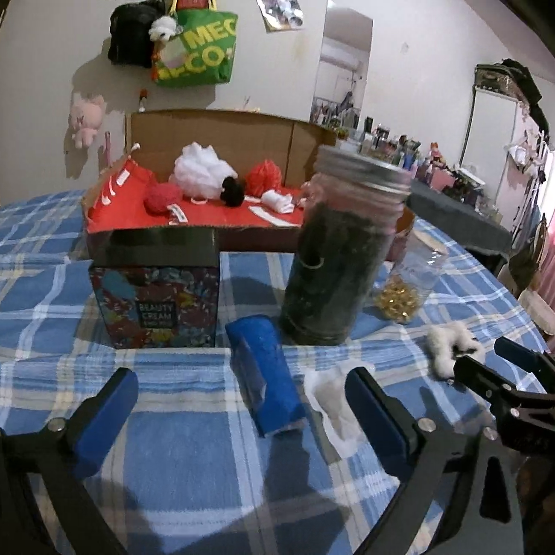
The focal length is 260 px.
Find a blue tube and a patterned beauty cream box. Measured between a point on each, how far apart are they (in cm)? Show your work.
Blue tube: pixel (265, 394), depth ≈ 13.0 cm
Patterned beauty cream box: pixel (154, 294), depth ≈ 13.0 cm
Gap in the image plane ≈ 7.8 cm
Depth gap = 13.0 − 13.0 = 0.0 cm
Total distance = √(gap in the image plane² + depth gap²) = √(7.8² + 0.0²) = 7.8 cm
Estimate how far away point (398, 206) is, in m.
0.117
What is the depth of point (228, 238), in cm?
22.6
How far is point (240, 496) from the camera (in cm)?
9.7
